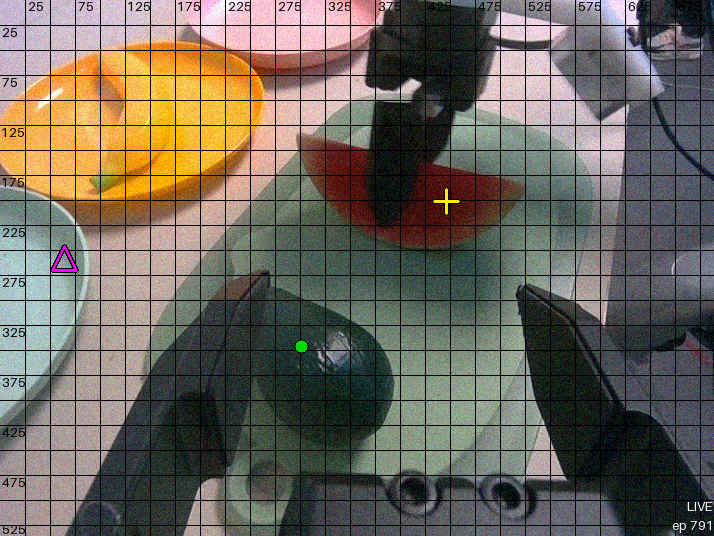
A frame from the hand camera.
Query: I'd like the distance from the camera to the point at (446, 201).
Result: 0.245m
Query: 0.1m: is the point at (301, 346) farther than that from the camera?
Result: Yep
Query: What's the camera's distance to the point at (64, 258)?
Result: 0.283m
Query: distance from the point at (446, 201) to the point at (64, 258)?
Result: 0.244m
